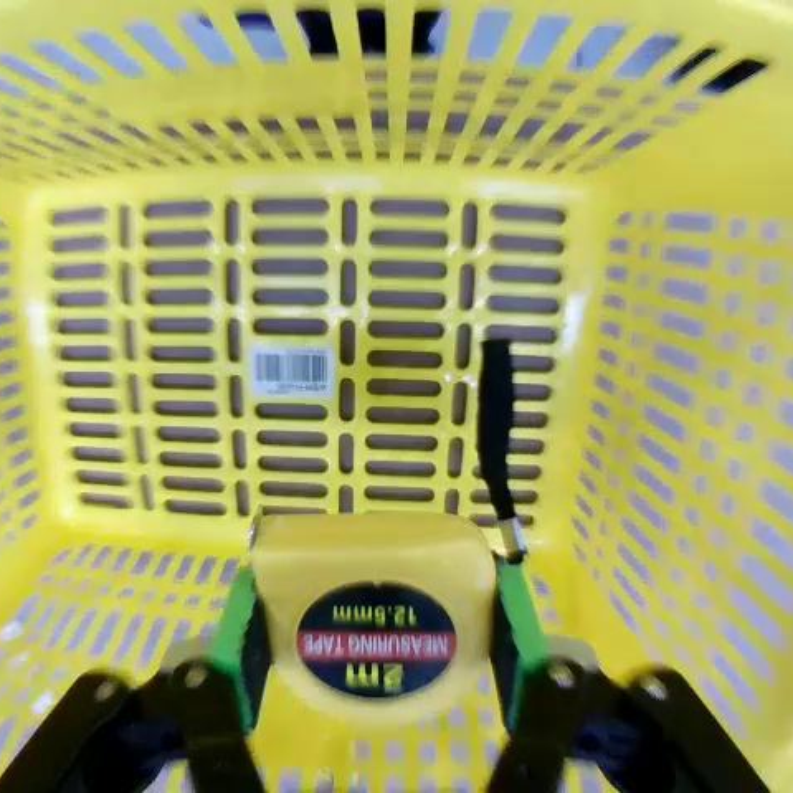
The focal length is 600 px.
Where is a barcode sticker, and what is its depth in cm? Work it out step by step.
Position in the image: (281, 372)
Endpoints: (251, 372), (332, 374)
Apparent size = √((332 − 251)² + (374 − 372)²) = 81 px
Physical size ≈ 3.8 cm
Depth = focal length × physical size / apparent size = 600 × 3.8 / 81 = 28.1 cm
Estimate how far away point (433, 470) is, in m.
0.29
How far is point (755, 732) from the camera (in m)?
0.13
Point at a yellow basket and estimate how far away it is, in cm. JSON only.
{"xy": [109, 199], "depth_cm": 25.5}
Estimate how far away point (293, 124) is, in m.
0.18
